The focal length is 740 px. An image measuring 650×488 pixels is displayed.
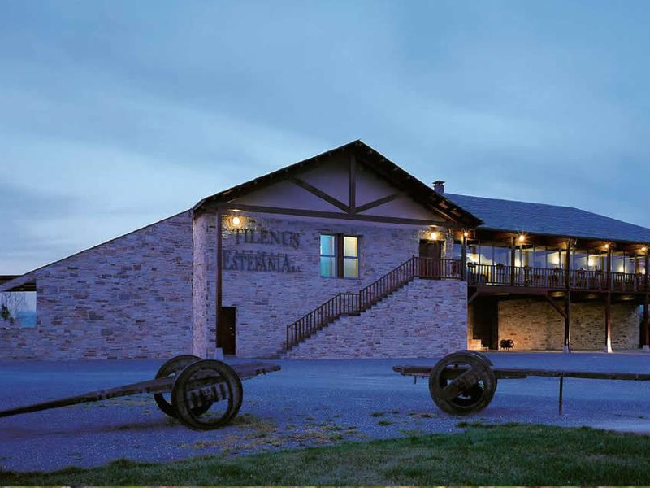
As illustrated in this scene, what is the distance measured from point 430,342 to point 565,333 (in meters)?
7.47

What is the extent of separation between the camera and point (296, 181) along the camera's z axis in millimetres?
25699

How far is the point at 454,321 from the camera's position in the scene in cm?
2775

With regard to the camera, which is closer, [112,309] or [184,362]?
[184,362]

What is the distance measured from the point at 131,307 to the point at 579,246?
20203mm

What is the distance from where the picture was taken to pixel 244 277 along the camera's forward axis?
25.4 meters

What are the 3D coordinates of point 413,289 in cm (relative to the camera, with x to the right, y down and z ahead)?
(321, 167, 2687)

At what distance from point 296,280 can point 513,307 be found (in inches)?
505

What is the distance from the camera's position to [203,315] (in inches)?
997

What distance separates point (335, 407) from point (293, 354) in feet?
44.2

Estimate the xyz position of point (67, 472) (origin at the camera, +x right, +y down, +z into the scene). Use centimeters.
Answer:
(-217, 193, 627)

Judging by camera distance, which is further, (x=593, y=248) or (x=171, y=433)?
(x=593, y=248)

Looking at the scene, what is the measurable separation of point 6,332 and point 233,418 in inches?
698

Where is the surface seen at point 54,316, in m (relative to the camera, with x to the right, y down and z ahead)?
(-8.98, 2.42, 24.67)

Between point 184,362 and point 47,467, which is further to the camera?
point 184,362

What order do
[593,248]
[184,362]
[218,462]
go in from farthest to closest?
[593,248], [184,362], [218,462]

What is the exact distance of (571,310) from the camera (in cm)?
3600

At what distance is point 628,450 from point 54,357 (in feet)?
71.2

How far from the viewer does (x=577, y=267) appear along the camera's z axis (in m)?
34.7

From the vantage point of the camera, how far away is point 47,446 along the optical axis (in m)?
7.88

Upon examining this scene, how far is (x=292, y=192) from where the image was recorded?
2639 cm

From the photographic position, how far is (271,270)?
85.0 ft

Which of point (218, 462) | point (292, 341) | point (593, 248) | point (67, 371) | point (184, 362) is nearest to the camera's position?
point (218, 462)
